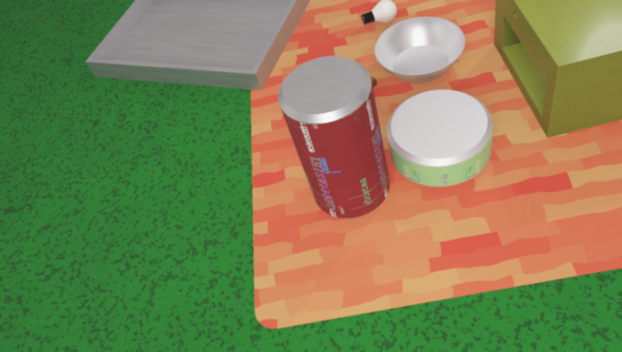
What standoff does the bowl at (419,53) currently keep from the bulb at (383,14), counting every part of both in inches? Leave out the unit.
1.5
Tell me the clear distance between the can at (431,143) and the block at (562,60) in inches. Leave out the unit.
1.7
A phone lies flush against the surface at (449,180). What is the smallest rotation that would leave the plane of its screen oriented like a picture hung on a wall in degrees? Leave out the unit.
0
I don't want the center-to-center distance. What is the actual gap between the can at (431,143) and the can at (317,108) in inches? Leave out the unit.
0.3
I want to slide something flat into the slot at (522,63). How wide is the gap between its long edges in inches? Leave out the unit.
1.5
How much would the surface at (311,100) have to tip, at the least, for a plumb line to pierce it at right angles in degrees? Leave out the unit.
0
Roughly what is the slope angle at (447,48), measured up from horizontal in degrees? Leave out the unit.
51
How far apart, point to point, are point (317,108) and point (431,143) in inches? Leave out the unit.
4.7
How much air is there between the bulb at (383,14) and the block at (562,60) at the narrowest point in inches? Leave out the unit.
4.3
